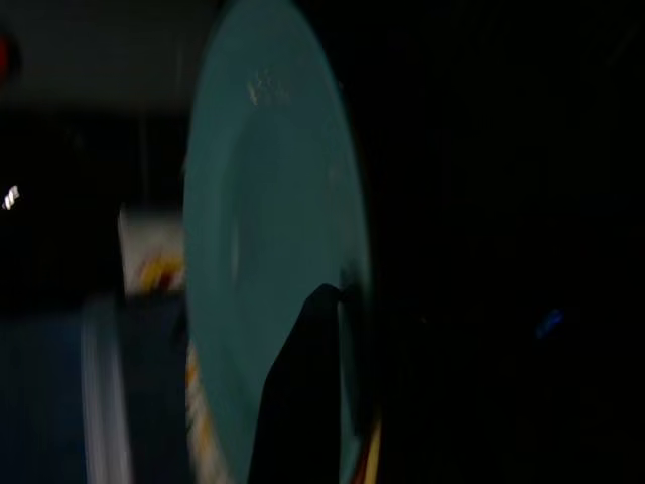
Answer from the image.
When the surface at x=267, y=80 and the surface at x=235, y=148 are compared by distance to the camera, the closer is the surface at x=267, y=80.
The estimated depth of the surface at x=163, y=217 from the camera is 37.6 cm.
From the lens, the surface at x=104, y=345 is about 32.1 cm away.
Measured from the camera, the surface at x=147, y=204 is 45.6 cm away.
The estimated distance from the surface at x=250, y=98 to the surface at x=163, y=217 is 23.6 cm.
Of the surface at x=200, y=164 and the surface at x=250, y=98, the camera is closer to the surface at x=250, y=98.
